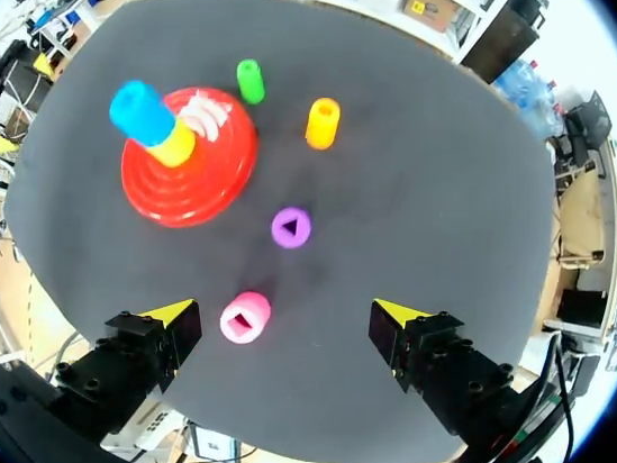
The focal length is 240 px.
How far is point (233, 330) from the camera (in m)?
0.179
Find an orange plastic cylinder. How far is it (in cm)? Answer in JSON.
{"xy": [323, 124], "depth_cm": 20.9}
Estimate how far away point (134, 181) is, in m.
0.228
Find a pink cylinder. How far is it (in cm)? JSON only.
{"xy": [245, 317], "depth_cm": 17.9}
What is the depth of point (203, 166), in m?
0.229
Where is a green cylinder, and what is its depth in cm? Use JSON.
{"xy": [251, 81], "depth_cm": 22.4}
